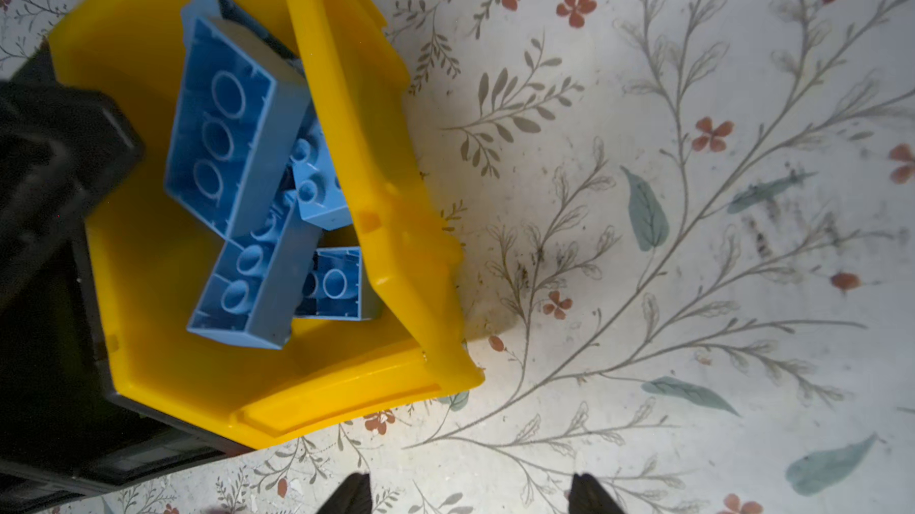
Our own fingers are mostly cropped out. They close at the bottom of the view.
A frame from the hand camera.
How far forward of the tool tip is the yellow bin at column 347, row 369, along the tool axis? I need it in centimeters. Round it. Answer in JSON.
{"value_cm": 5}
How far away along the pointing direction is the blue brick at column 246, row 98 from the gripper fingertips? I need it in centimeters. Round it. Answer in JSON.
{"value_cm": 8}
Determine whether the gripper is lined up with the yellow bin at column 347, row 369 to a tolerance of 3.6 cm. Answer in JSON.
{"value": false}
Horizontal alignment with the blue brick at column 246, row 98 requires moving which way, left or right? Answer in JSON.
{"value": "left"}
